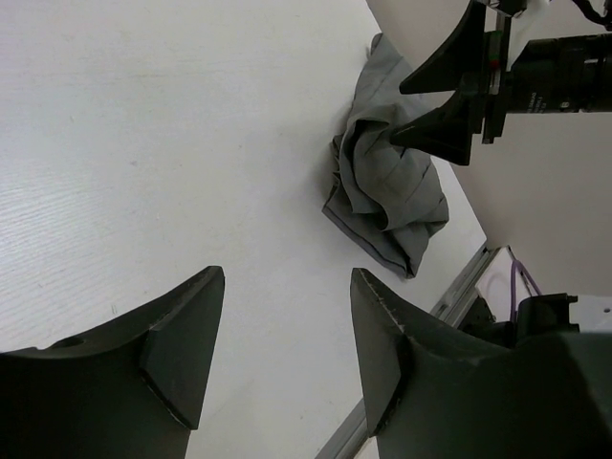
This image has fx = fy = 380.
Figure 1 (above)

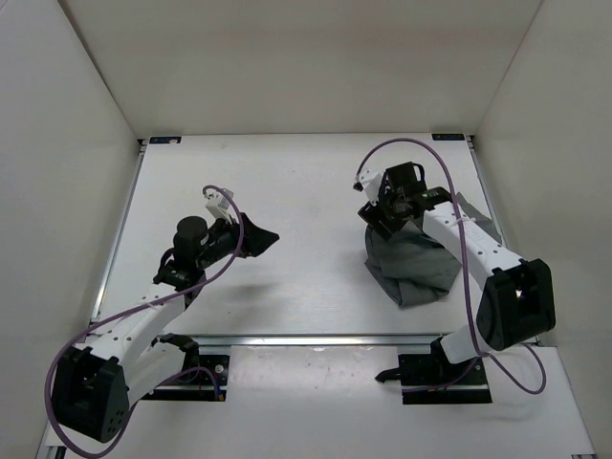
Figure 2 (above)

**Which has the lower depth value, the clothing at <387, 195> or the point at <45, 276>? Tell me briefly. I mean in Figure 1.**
The point at <45, 276> is closer to the camera.

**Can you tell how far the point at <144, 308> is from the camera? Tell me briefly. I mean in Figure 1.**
Depth: 10.0 cm.

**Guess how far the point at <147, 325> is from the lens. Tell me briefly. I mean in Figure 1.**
Depth: 8.6 cm.

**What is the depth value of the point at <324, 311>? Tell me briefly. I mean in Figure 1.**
39.9 cm or so.

